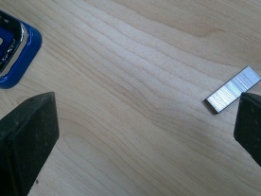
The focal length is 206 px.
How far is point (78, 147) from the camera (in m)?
0.151
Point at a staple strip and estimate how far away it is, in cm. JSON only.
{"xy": [233, 89], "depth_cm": 13.4}
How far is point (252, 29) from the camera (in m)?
0.146
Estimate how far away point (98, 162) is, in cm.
14.6
